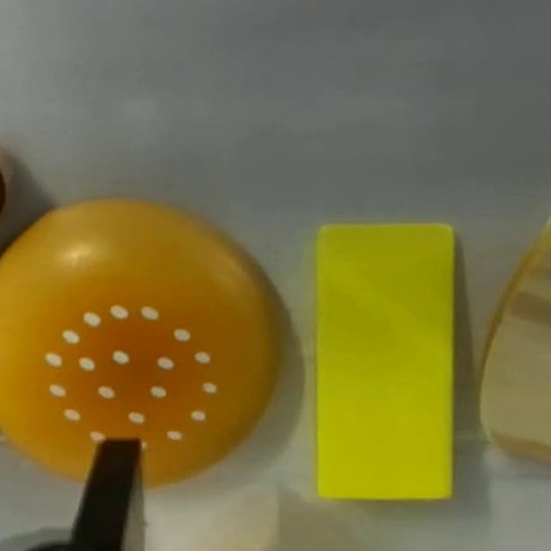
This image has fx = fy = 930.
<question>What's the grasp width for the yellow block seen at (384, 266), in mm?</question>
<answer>Something like 30 mm.</answer>
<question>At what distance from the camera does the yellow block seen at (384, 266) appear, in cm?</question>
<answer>The yellow block seen at (384, 266) sits about 20.2 cm away.</answer>
